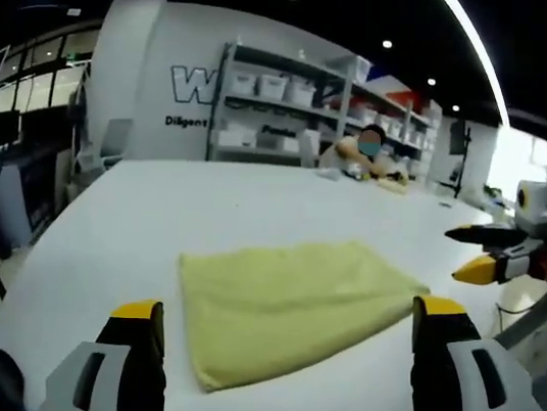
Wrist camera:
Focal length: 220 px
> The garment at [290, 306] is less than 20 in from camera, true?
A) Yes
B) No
A
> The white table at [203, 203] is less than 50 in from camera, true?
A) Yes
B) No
A
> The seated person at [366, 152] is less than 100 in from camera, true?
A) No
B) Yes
B
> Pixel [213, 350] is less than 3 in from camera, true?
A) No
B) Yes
A
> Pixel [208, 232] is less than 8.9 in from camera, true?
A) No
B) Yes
A
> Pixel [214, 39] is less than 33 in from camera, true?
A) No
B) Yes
A
